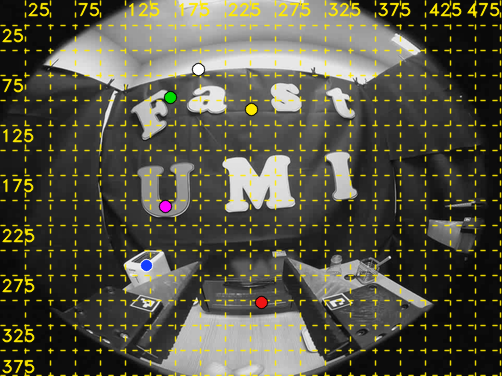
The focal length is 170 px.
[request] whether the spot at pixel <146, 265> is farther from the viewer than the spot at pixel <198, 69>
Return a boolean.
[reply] false
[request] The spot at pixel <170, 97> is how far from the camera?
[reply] 73.3 cm
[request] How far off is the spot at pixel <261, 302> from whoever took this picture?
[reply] 36.0 cm
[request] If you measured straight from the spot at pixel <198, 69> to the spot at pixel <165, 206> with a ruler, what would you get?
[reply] 95.0 cm
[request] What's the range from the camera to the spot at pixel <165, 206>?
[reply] 68.4 cm
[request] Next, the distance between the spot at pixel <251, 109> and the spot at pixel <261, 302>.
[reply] 91.9 cm
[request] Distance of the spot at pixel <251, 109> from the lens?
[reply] 77.6 cm
